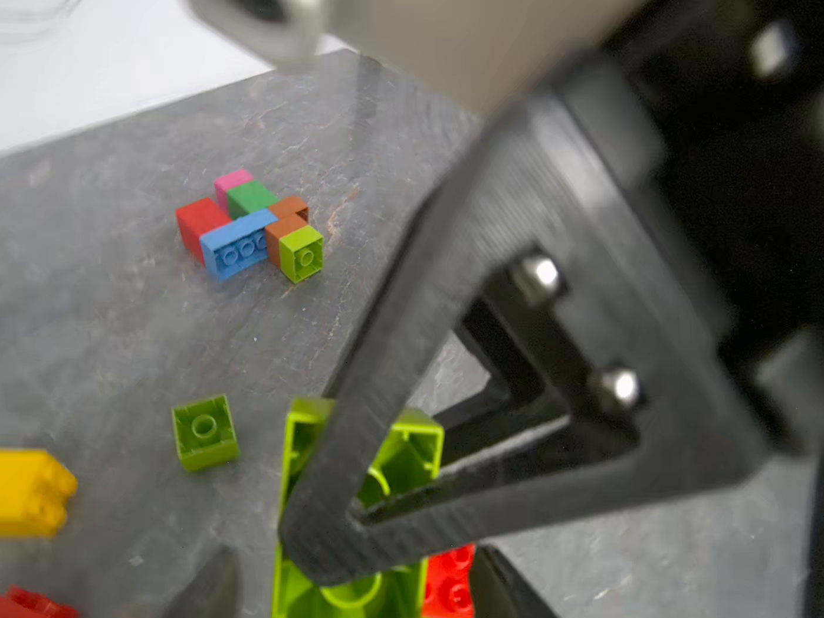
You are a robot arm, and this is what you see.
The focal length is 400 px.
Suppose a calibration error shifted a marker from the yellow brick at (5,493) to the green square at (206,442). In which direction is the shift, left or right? right
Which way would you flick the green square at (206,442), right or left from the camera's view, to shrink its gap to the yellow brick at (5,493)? left
